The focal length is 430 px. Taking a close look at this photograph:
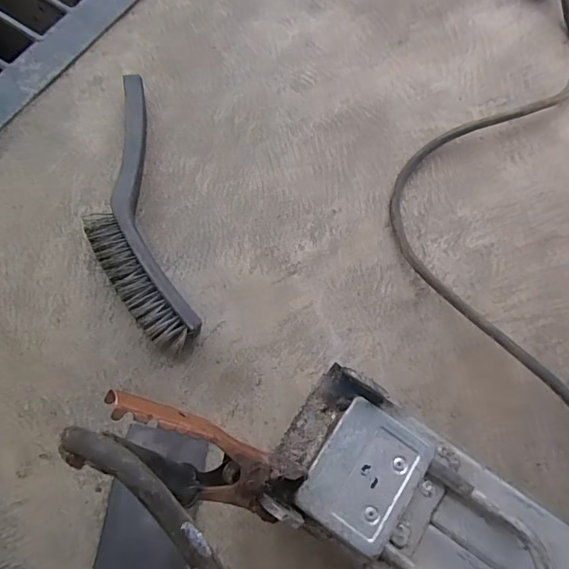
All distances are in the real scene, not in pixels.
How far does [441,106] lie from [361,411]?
360 mm

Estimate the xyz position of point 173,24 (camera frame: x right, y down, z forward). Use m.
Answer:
(-0.128, -0.300, 0.500)

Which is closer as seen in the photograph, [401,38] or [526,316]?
[526,316]

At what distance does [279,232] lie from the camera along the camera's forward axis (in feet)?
1.407

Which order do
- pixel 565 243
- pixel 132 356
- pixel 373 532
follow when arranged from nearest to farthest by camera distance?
pixel 373 532 → pixel 132 356 → pixel 565 243

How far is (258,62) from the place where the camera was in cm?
48.5

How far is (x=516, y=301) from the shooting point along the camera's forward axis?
16.24 inches

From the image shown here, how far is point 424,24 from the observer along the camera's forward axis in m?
0.507

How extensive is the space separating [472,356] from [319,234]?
182 mm

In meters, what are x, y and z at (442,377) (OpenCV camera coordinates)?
(0.142, 0.084, 0.390)

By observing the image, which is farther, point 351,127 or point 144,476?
point 351,127

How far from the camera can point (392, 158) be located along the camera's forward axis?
0.456 meters

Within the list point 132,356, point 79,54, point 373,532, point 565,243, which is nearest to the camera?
point 373,532

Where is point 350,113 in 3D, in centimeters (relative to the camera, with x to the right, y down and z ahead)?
(7.2, -18.5, 46.9)

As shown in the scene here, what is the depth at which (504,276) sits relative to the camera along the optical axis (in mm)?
419

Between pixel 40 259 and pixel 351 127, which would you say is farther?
pixel 351 127

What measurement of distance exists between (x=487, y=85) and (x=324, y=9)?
20.7cm

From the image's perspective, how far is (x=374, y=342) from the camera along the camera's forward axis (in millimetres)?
399

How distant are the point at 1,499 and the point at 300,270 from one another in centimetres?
31.7

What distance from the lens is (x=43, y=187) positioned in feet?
1.432

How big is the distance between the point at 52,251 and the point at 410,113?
0.395 meters

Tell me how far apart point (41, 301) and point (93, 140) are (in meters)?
0.175

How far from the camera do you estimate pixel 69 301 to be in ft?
1.319
